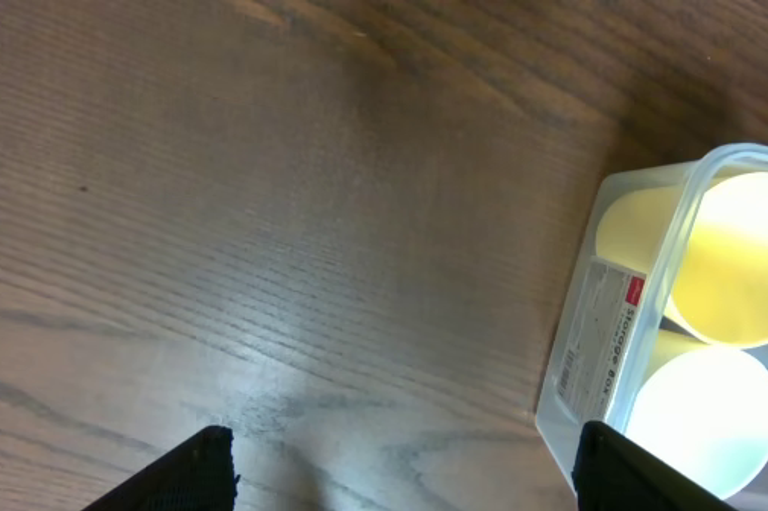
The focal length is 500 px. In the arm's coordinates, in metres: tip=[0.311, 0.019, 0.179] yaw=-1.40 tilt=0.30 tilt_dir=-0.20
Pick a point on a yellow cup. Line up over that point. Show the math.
Yellow cup: at (761, 253)
Where the gripper would land: (355, 276)
Offset right in the image ≈ 0.186 m
Offset up in the image ≈ 0.022 m
Image right, in the arm's axes = (cos(yaw), sin(yaw)) = (cos(-1.40), sin(-1.40)) = (0.170, -0.985)
Image up, in the arm's axes = (-sin(yaw), cos(yaw)) = (0.985, 0.170)
Move = offset right × image right + offset up × image up = 0.186 × (0.170, -0.985) + 0.022 × (0.985, 0.170) = (0.053, -0.179) m
New position = tip + move = (0.311, 0.019) + (0.053, -0.179) = (0.364, -0.160) m
Length of the move = √(0.053² + (-0.179)²) = 0.187 m
Lined up before the move (within 0.02 m)? 0.187 ≥ 0.02, so no
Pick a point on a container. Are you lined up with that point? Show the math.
Container: at (615, 301)
Where the gripper would land: (355, 276)
Offset right in the image ≈ 0.118 m
Offset up in the image ≈ -0.001 m
Image right, in the arm's axes = (cos(yaw), sin(yaw)) = (cos(-1.40), sin(-1.40)) = (0.170, -0.985)
Image up, in the arm's axes = (-sin(yaw), cos(yaw)) = (0.985, 0.170)
Move = offset right × image right + offset up × image up = 0.118 × (0.170, -0.985) + (-0.001) × (0.985, 0.170) = (0.019, -0.116) m
New position = tip + move = (0.311, 0.019) + (0.019, -0.116) = (0.330, -0.097) m
Length of the move = √(0.019² + (-0.116)²) = 0.118 m
Lined up (within 0.02 m)? 0.118 ≥ 0.02, so no
